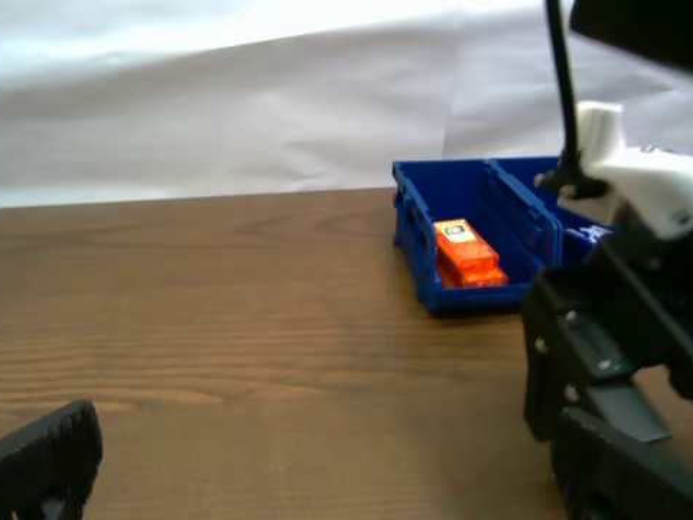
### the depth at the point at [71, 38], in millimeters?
499 millimeters

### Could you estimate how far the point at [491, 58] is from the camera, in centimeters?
56.1 centimeters

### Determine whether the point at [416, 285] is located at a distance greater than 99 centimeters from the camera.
nope

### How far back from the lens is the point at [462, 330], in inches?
15.2 inches

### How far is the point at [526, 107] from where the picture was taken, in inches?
23.6 inches

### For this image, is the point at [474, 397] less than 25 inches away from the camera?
yep

